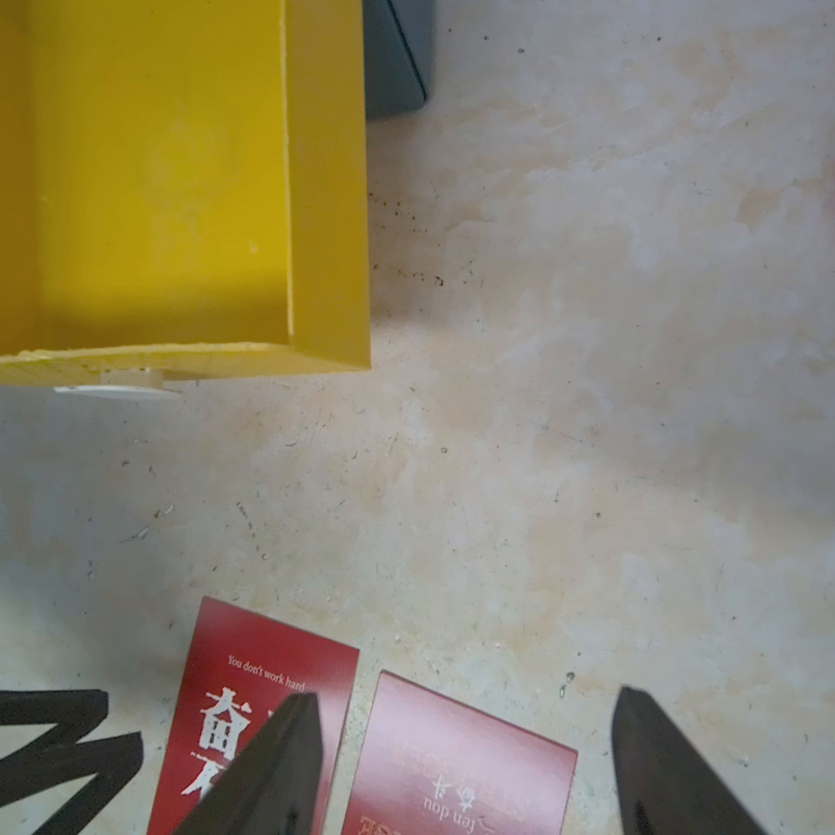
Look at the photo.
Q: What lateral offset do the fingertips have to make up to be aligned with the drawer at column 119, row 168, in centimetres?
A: 16.5cm left
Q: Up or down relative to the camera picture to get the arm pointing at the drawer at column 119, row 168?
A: Up
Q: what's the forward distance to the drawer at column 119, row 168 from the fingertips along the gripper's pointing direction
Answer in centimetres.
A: About 19.0cm
